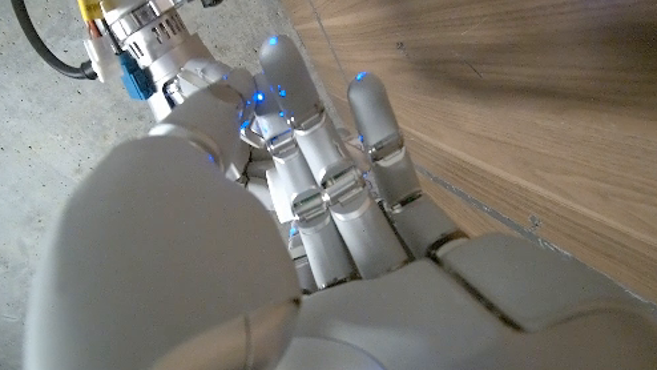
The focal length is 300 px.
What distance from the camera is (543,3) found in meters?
0.211

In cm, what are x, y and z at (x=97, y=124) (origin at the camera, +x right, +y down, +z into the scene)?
(-58.6, -14.1, 70.2)

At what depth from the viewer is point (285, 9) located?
764 millimetres

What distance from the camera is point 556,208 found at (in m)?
0.302

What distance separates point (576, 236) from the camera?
11.84 inches

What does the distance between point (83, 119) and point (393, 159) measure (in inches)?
34.00

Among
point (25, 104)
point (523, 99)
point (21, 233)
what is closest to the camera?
point (523, 99)

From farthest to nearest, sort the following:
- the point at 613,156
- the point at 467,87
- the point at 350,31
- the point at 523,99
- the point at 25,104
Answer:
the point at 25,104
the point at 350,31
the point at 467,87
the point at 523,99
the point at 613,156

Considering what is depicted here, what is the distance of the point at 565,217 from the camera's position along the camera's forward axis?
29.9cm

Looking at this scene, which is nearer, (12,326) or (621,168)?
(621,168)

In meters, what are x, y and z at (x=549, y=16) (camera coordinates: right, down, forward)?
(0.137, -0.096, 0.212)

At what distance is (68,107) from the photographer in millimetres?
671

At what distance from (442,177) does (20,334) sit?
1264mm

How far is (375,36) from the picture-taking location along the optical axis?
427mm

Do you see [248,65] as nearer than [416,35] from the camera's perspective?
No

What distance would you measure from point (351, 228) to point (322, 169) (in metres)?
0.025

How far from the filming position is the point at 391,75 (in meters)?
0.449

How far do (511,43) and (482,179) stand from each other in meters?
0.178

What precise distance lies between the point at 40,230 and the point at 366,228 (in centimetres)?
103.0

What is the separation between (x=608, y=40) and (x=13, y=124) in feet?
3.345

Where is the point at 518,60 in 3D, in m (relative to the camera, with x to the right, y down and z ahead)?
(0.141, -0.085, 0.250)

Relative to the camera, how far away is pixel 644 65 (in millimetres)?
183

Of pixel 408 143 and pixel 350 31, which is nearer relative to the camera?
pixel 350 31
